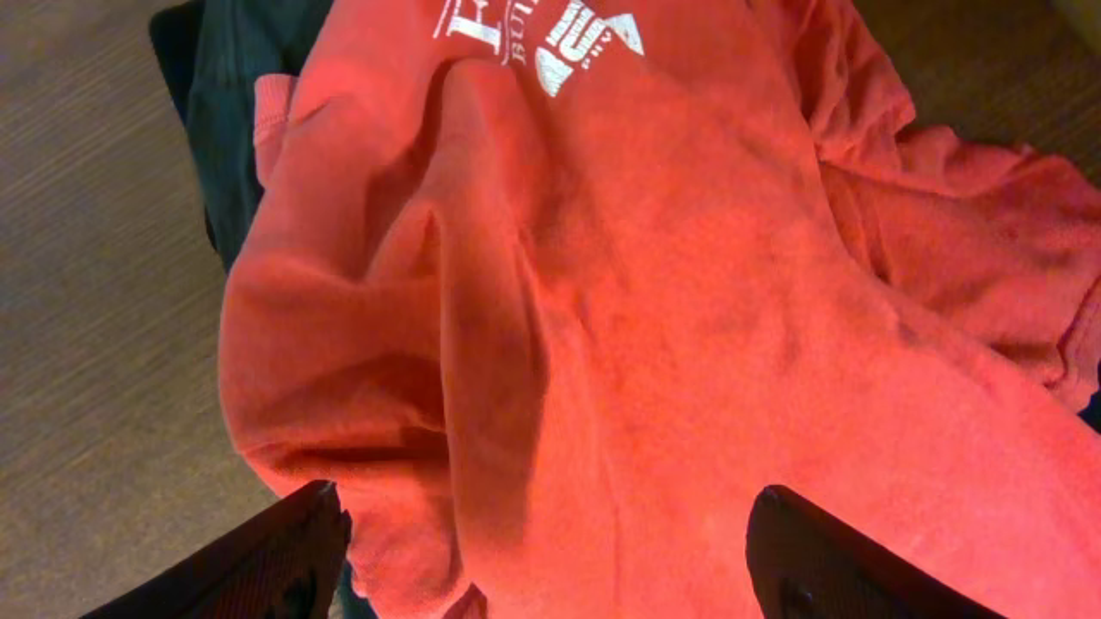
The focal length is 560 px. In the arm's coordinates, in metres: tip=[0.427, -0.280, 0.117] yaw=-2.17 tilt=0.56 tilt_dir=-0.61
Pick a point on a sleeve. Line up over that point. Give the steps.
Sleeve: at (969, 217)
Spot straight below the gripper: (544, 464)
Gap right in the picture ~ 0.163 m
Gap up in the picture ~ 0.086 m
Picture right, in the arm's axes = (cos(yaw), sin(yaw)) = (cos(-2.17), sin(-2.17)) = (-0.564, -0.826)
Picture up, in the arm's axes = (-sin(yaw), cos(yaw)) = (0.826, -0.564)
Move = gap right * picture right + gap up * picture up = 0.163 * (-0.564, -0.826) + 0.086 * (0.826, -0.564) = (-0.021, -0.183) m
Goal = tip + move = (0.427, -0.280) + (-0.021, -0.183) = (0.406, -0.463) m
Length of the move = sqrt((-0.021)**2 + (-0.183)**2) = 0.184 m
Lined up already (within 0.02 m)? 0.184 >= 0.02, so no
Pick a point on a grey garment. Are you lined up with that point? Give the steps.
Grey garment: at (258, 35)
Spot straight below the gripper: (544, 464)
Gap right in the picture ~ -0.113 m
Gap up in the picture ~ 0.157 m
Picture right, in the arm's axes = (cos(yaw), sin(yaw)) = (cos(-2.17), sin(-2.17)) = (-0.564, -0.826)
Picture up, in the arm's axes = (-sin(yaw), cos(yaw)) = (0.826, -0.564)
Move = gap right * picture right + gap up * picture up = -0.113 * (-0.564, -0.826) + 0.157 * (0.826, -0.564) = (0.193, 0.005) m
Goal = tip + move = (0.427, -0.280) + (0.193, 0.005) = (0.620, -0.275) m
Length of the move = sqrt(0.193**2 + 0.005**2) = 0.193 m
Lined up (within 0.02 m)? 0.193 >= 0.02, so no
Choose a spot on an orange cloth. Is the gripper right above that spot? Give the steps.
Orange cloth: at (628, 291)
Spot straight below the gripper: (544, 464)
Gap right in the picture ~ 0.026 m
Gap up in the picture ~ 0.050 m
Picture right, in the arm's axes = (cos(yaw), sin(yaw)) = (cos(-2.17), sin(-2.17)) = (-0.564, -0.826)
Picture up, in the arm's axes = (-sin(yaw), cos(yaw)) = (0.826, -0.564)
Move = gap right * picture right + gap up * picture up = 0.026 * (-0.564, -0.826) + 0.050 * (0.826, -0.564) = (0.027, -0.050) m
Goal = tip + move = (0.427, -0.280) + (0.027, -0.050) = (0.454, -0.330) m
Length of the move = sqrt(0.027**2 + (-0.050)**2) = 0.057 m
Lined up (within 0.02 m)? 0.057 >= 0.02, so no
